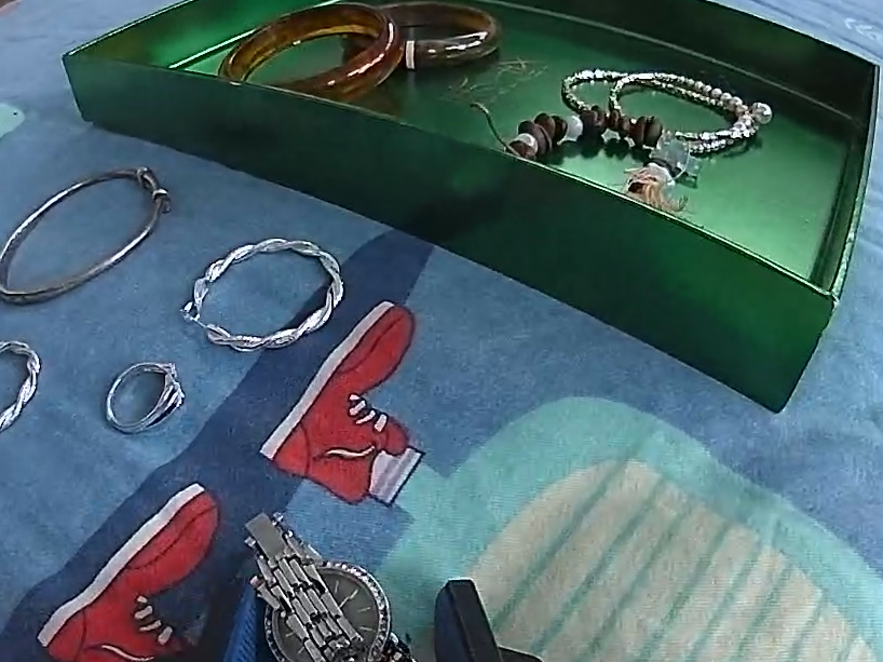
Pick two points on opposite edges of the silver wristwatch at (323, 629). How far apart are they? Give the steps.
Real size ~ 2.3 cm
Edge pixels: (274, 657), (385, 594)
Apparent size = sqrt((385 - 274)**2 + (657 - 594)**2) = 128 px
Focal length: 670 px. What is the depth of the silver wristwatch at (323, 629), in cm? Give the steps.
Depth = focal length * real size / apparent size = 670 * 2.3 / 128 = 12.0 cm
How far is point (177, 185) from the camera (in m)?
0.216
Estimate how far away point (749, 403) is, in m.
0.132
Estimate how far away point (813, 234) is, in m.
0.167
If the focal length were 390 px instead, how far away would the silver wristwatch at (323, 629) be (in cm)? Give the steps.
Depth = focal length * real size / apparent size = 390 * 2.3 / 128 = 7.0 cm
